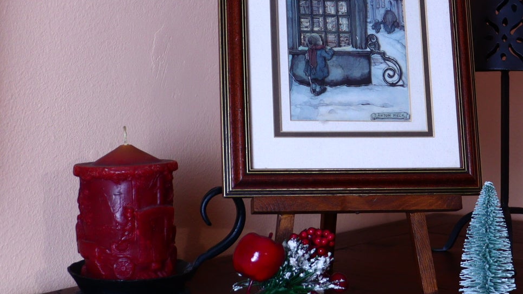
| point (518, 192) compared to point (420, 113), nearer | point (420, 113) |
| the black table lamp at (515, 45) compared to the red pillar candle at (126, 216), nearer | the red pillar candle |
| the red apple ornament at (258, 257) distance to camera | 1.23 meters |
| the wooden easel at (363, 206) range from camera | 1.27 meters |
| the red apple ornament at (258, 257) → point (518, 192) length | 0.69 meters |
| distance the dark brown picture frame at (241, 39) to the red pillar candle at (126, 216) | 0.20 meters |
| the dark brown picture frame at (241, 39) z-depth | 1.26 meters |
